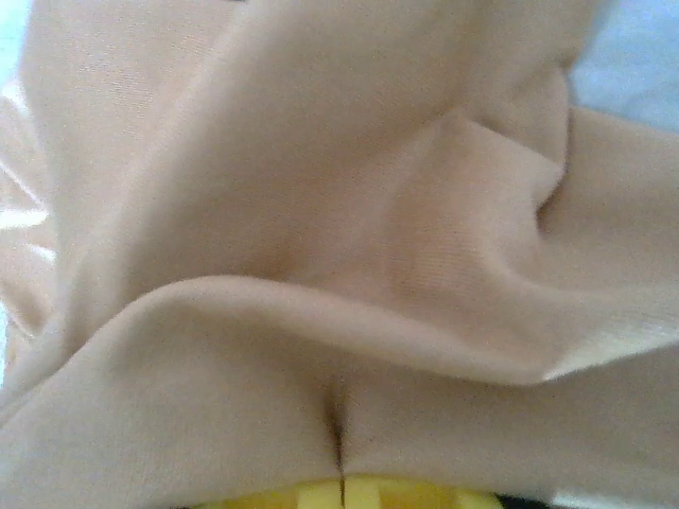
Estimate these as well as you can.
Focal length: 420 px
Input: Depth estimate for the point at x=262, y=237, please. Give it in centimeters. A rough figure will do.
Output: 11 cm
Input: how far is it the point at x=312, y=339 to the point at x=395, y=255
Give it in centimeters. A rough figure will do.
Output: 3 cm
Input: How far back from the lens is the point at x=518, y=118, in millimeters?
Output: 93 mm
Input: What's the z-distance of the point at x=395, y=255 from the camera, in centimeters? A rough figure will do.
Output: 10 cm
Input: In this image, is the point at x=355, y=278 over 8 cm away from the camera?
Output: yes
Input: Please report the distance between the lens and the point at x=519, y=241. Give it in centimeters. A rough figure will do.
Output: 9 cm
